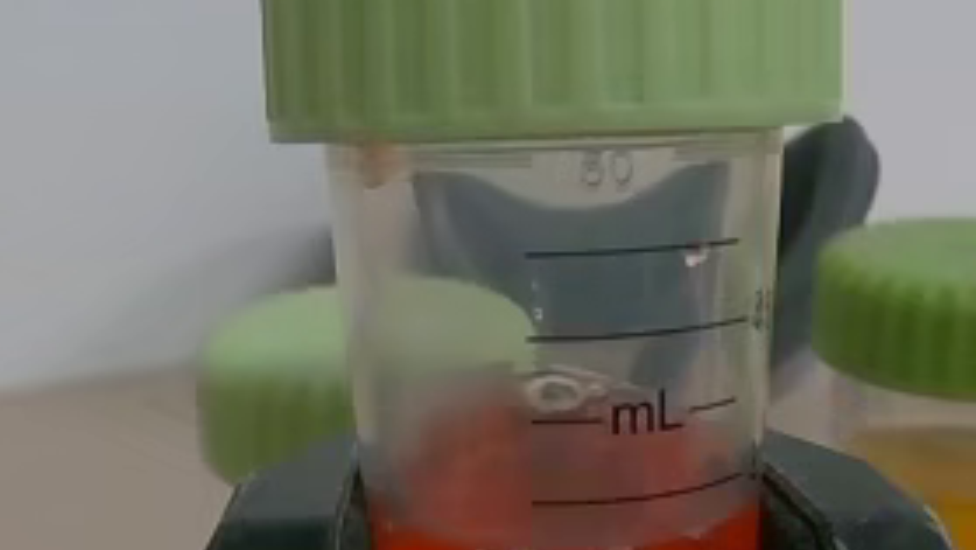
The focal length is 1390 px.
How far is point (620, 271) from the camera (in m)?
0.074
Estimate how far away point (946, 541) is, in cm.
7.5
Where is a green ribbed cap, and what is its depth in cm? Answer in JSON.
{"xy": [617, 8], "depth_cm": 6.7}
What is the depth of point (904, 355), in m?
0.151
